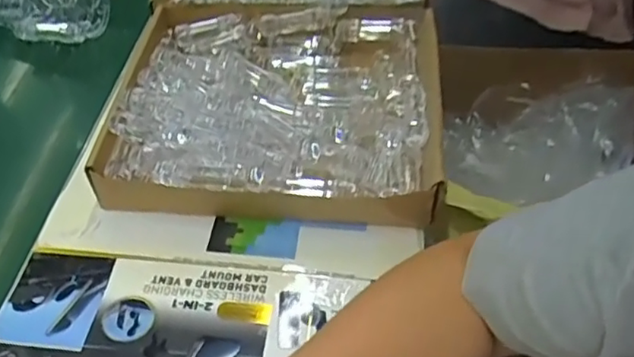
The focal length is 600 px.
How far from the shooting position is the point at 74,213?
1.767 ft

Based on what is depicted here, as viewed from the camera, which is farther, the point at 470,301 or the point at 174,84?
the point at 174,84

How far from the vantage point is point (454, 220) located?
0.729 m

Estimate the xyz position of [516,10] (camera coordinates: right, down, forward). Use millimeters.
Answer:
(288, -244, 919)

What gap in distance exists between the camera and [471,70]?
873mm

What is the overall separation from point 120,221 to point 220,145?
118 millimetres

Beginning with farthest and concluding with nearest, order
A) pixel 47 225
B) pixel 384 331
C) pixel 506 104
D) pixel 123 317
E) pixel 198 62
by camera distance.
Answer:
1. pixel 506 104
2. pixel 198 62
3. pixel 47 225
4. pixel 123 317
5. pixel 384 331

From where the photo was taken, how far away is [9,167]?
128.7 cm

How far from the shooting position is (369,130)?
0.580 meters

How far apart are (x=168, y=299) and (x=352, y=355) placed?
6.90 inches

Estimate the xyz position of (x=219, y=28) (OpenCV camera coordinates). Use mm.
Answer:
(-110, -168, 676)

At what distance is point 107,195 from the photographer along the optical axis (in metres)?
0.521

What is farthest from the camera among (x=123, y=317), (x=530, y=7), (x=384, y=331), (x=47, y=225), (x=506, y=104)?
(x=530, y=7)

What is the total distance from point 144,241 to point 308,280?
0.480 feet

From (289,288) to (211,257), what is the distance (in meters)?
0.072

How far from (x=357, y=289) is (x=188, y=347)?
0.464 ft

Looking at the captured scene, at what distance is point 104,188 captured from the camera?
51.5 centimetres

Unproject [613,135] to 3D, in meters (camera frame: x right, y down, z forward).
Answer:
(0.375, -0.053, 0.809)

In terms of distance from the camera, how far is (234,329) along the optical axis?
0.460 meters

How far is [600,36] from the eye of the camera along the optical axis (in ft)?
3.132

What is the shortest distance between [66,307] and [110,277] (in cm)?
4.2

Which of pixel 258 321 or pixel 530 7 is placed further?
pixel 530 7

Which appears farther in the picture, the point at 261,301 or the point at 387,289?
the point at 261,301
